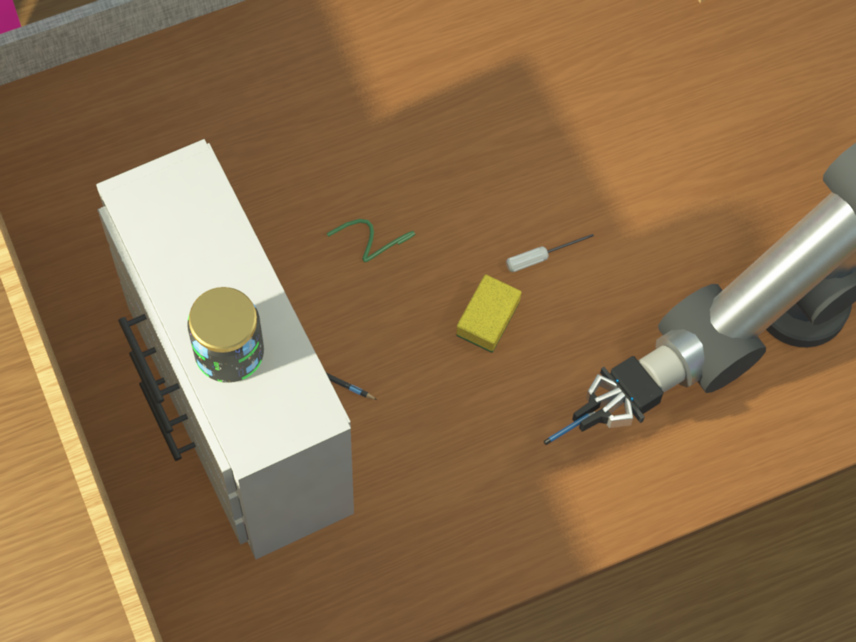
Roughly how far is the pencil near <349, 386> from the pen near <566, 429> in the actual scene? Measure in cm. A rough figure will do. 34
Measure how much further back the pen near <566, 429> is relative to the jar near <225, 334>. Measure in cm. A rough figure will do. 36
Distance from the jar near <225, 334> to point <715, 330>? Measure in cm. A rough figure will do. 76
